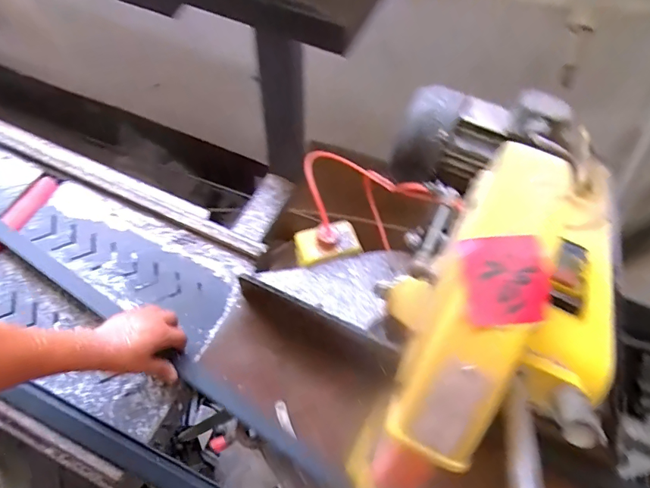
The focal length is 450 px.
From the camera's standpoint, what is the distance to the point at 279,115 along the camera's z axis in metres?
0.781

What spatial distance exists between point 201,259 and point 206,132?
863mm

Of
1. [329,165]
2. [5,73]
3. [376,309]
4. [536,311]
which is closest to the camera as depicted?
[536,311]

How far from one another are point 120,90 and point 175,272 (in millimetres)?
932

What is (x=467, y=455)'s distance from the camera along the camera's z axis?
0.269 meters

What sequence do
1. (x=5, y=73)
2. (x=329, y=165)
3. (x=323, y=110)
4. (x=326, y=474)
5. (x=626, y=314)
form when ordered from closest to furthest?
1. (x=326, y=474)
2. (x=329, y=165)
3. (x=323, y=110)
4. (x=626, y=314)
5. (x=5, y=73)

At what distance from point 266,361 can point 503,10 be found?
0.734 meters

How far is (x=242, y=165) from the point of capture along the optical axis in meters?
1.602

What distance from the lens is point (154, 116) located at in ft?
4.819

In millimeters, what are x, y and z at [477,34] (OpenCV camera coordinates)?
(291, -400, 853)

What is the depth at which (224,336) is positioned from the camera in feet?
2.230

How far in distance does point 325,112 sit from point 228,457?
2.997 ft

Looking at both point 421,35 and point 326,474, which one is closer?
point 326,474

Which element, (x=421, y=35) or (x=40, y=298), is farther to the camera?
(x=421, y=35)

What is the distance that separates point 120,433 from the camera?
607mm

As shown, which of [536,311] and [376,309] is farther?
[376,309]

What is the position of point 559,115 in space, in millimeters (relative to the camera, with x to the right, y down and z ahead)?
(287, -157, 547)

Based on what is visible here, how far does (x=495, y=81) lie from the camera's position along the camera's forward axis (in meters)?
0.908

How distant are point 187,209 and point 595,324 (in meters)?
0.645

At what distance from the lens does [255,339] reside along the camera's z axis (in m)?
0.679

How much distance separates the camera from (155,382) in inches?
25.71

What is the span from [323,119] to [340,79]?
0.394 ft

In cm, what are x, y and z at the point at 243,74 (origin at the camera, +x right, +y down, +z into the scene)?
(-22.8, -47.3, 125.0)
